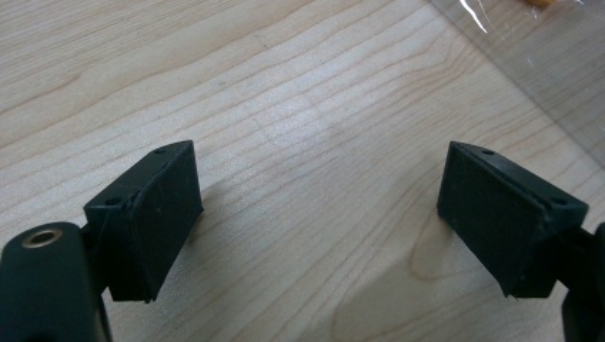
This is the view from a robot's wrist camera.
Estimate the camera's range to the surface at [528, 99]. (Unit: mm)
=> 122 mm.
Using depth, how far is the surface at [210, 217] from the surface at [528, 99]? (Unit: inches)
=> 5.1 in.
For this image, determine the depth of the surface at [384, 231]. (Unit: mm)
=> 100 mm.
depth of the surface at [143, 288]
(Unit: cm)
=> 6.5 cm.
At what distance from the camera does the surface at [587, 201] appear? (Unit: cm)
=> 10.5 cm.
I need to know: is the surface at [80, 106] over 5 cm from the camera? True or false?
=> True.
